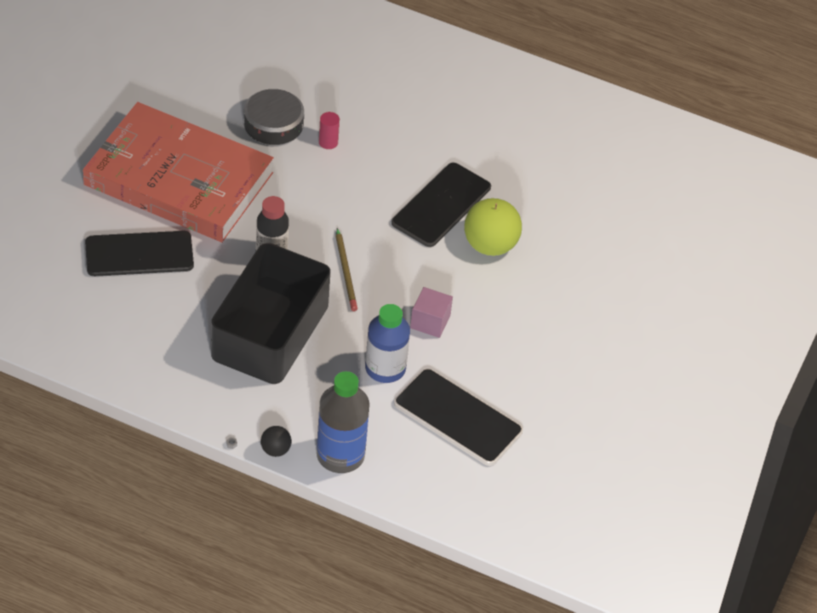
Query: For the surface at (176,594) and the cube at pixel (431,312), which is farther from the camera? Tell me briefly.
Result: The surface at (176,594) lies farther out.
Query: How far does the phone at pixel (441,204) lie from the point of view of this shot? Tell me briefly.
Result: Its depth is about 3.43 m.
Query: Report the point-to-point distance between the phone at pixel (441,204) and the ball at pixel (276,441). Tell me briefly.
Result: approx 0.49 m
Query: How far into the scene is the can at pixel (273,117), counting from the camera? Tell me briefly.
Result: Close to 3.48 m.
